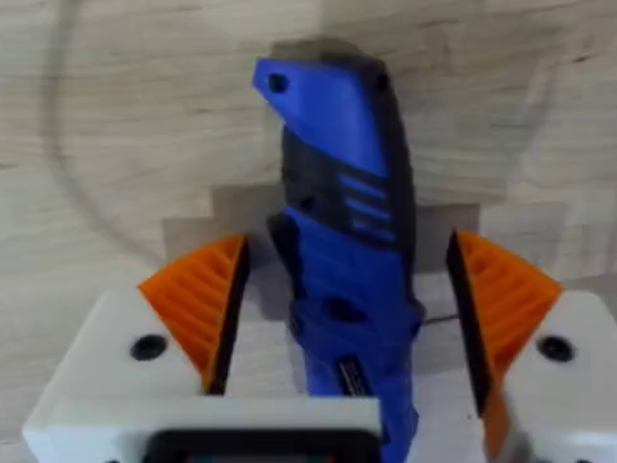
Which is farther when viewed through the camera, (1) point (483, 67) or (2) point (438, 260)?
(2) point (438, 260)

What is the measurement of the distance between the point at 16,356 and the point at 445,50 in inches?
9.17

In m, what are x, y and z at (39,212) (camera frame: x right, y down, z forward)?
(-0.109, -0.008, 0.198)

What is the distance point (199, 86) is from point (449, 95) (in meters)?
0.10

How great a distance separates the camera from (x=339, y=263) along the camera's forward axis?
170 millimetres

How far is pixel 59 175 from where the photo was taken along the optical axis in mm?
192

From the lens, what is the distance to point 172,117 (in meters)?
0.18

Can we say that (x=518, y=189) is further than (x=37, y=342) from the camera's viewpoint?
No

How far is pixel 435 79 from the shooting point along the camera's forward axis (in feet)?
0.59

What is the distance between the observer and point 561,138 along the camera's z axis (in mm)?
190

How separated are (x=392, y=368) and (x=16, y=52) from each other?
0.605 feet

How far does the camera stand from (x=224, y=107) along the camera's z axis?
182mm

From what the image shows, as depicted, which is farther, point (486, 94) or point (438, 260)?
point (438, 260)

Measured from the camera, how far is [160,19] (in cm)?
16.8

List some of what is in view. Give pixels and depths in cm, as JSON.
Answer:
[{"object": "screwdriver", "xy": [342, 232], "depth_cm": 16.5}]

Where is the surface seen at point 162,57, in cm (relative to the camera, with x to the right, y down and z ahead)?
(-5.3, -6.3, 17.3)

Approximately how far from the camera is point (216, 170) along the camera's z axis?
0.632 ft

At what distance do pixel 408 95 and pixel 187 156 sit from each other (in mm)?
90
